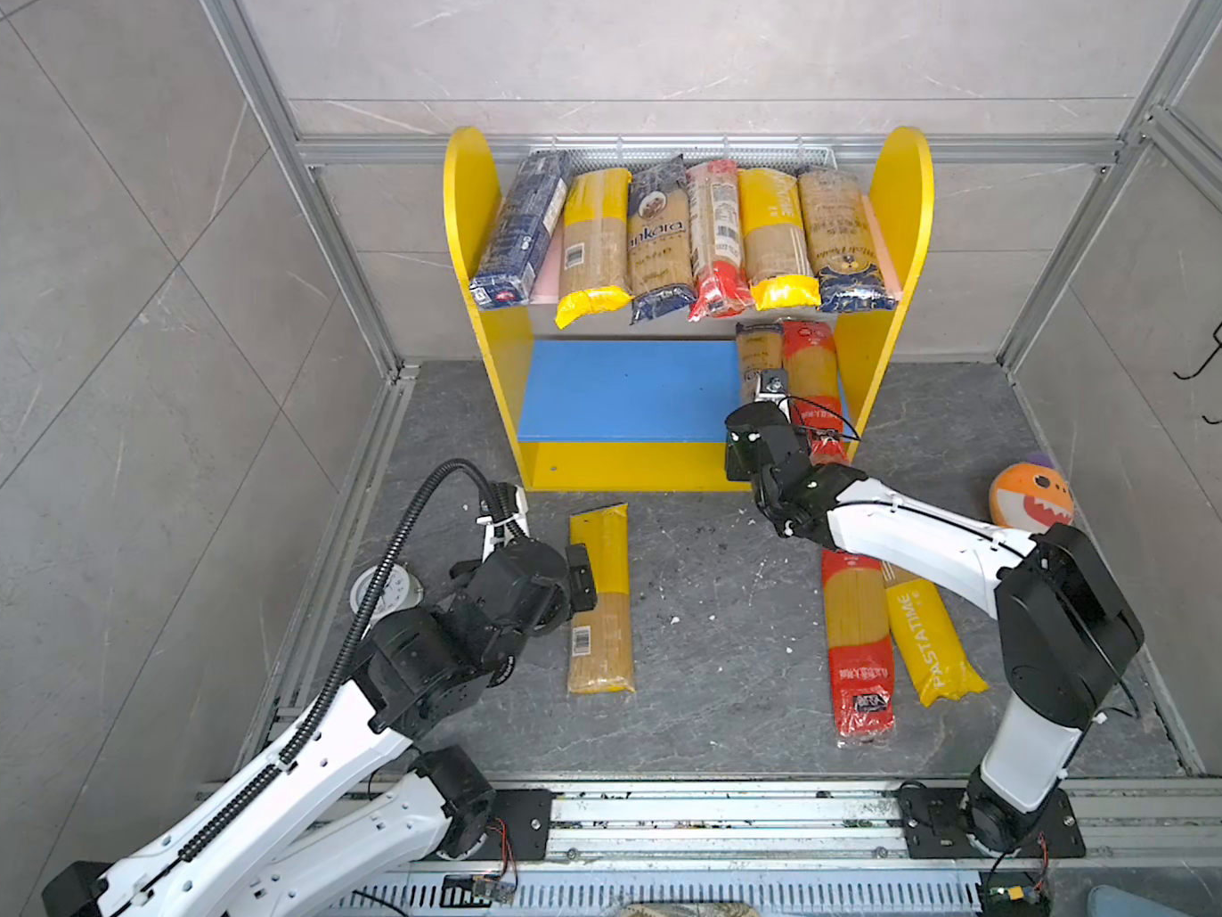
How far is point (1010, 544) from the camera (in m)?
0.513
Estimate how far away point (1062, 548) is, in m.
0.494
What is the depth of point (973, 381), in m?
1.213
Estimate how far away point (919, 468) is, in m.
1.083
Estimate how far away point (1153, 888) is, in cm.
71.4
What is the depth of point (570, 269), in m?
0.724
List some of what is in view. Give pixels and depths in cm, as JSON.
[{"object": "dark blue spaghetti box", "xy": [520, 217], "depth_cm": 75.1}, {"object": "blue bottom spaghetti bag", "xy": [851, 274], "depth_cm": 70.1}, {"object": "aluminium base rail", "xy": [807, 836], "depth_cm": 74.3}]
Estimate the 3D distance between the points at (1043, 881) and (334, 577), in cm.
99.3
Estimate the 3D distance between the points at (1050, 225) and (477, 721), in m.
1.127
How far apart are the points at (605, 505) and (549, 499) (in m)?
0.092
